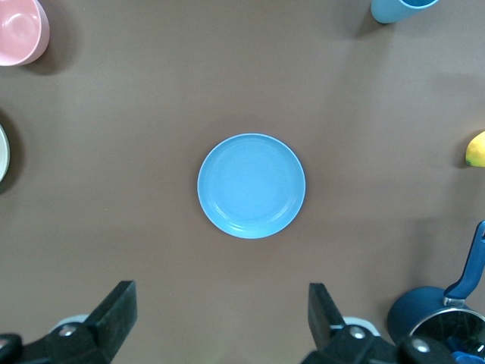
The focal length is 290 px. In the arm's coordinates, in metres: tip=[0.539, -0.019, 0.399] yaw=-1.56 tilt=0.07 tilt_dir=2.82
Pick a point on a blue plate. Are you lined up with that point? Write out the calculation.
Blue plate: pixel (251, 176)
Spot straight below the gripper: (241, 176)
Error right in the image ≈ 0.020 m
Error up in the image ≈ 0.001 m
Image right, in the arm's axes = (cos(yaw), sin(yaw)) = (cos(-1.56), sin(-1.56)) = (0.011, -1.000)
Image up, in the arm's axes = (-sin(yaw), cos(yaw)) = (1.000, 0.011)
Move = error right × image right + error up × image up = 0.020 × (0.011, -1.000) + 0.001 × (1.000, 0.011) = (0.001, -0.020) m
Goal = tip + move = (0.539, -0.019) + (0.001, -0.020) = (0.540, -0.039) m
Length of the move = √(0.001² + (-0.020)²) = 0.02002 m
Lined up (within 0.02 m)? 0.02002 ≥ 0.02, so no
